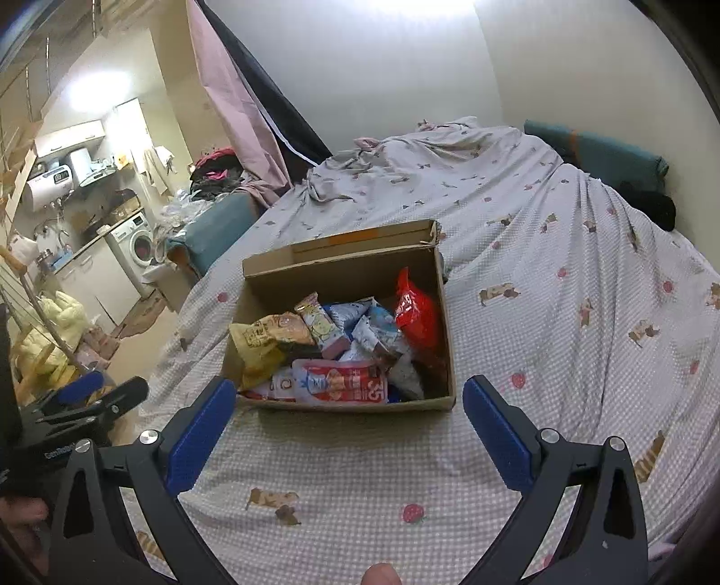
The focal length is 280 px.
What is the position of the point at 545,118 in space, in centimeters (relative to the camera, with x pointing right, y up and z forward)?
(104.3, 96.2, 95.1)

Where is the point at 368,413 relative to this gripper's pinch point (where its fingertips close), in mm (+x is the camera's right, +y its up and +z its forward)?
(23, -106, 198)

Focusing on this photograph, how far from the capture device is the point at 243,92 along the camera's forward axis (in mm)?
1014

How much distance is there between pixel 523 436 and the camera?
0.219ft

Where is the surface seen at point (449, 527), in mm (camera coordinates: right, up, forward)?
(98, -222, 189)

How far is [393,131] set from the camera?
140.9 cm

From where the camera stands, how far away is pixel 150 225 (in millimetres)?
2439

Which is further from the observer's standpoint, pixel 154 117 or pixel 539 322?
pixel 154 117

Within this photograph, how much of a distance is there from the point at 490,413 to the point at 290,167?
1.454 meters

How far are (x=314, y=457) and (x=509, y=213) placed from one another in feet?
2.148

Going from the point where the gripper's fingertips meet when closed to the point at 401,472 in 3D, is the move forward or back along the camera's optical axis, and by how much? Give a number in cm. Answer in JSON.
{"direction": "forward", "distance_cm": 12.6}

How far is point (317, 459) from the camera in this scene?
291 mm

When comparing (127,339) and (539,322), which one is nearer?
(539,322)

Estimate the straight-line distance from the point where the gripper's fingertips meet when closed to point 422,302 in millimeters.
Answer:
181

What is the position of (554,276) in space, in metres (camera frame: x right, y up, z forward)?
(0.352, 0.039, 0.379)

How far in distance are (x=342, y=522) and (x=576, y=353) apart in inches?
13.71

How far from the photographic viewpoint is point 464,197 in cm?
70.6

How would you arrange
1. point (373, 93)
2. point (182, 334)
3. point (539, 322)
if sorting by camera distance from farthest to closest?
point (373, 93)
point (182, 334)
point (539, 322)

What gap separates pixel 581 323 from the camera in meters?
0.287

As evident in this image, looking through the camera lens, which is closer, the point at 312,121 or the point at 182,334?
the point at 182,334

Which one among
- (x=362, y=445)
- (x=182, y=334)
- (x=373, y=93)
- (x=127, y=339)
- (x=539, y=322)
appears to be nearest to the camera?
(x=362, y=445)

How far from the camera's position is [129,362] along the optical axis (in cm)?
148.7

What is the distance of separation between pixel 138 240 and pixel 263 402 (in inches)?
116.61

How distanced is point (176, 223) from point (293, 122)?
82.0 cm

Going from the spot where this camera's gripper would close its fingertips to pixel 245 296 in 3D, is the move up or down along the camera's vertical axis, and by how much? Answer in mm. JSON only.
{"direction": "up", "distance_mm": 41}

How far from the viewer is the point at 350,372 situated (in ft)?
0.998

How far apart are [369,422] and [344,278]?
196 millimetres
